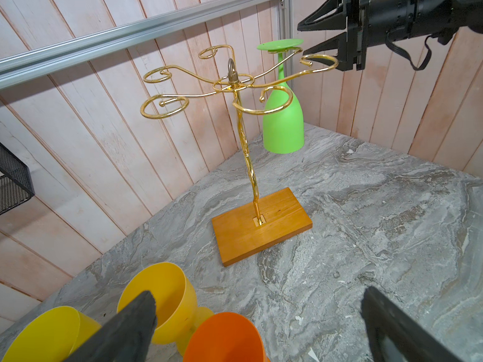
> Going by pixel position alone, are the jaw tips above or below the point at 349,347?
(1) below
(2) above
2
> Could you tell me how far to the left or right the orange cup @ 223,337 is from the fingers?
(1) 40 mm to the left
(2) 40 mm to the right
1
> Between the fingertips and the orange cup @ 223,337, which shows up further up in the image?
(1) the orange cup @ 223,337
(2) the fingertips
2
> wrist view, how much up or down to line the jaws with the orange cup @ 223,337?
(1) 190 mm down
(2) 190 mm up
1
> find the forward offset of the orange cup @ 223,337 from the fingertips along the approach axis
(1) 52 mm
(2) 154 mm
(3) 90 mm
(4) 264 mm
3
